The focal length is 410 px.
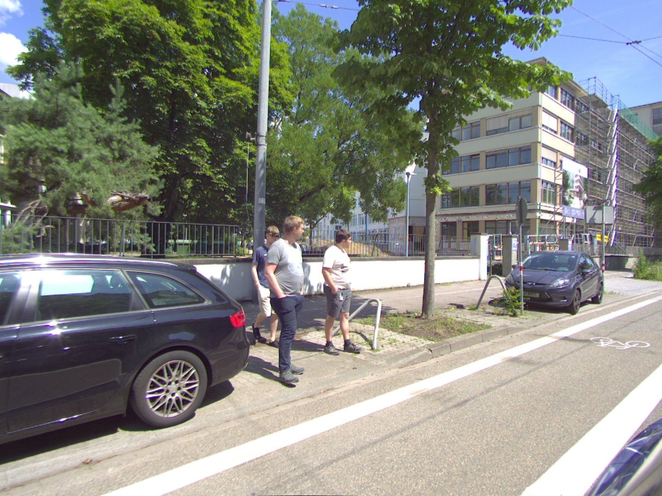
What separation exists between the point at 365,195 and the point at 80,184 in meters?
17.4

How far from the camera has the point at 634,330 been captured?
7.87 metres

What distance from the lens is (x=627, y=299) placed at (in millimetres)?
13123

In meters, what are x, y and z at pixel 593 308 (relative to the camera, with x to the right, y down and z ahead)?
(6.65, 1.49, 10.85)

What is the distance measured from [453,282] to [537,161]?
36.1 metres

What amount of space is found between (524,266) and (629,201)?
76.0 meters

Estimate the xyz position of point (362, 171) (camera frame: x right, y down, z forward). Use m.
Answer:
(1.92, -4.56, 25.53)

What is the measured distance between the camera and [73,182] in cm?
951

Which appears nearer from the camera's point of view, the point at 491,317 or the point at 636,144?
the point at 491,317

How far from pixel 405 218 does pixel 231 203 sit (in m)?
51.2

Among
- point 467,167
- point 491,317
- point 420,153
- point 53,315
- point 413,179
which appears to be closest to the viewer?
point 53,315

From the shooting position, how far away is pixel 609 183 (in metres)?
58.2

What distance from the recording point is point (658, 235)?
265ft

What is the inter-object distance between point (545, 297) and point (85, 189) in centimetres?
1096

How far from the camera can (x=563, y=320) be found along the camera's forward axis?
8948mm

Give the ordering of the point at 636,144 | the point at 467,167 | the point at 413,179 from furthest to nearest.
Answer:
1. the point at 636,144
2. the point at 413,179
3. the point at 467,167

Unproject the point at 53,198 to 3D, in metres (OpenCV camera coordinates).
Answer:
(-7.21, -1.24, 10.28)

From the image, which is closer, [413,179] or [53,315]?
[53,315]

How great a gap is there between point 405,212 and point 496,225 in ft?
62.3

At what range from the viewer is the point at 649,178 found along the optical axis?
30.6m

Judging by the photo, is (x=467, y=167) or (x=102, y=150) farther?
(x=467, y=167)

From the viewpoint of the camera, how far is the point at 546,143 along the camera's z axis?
1833 inches

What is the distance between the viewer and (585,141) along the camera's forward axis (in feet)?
191
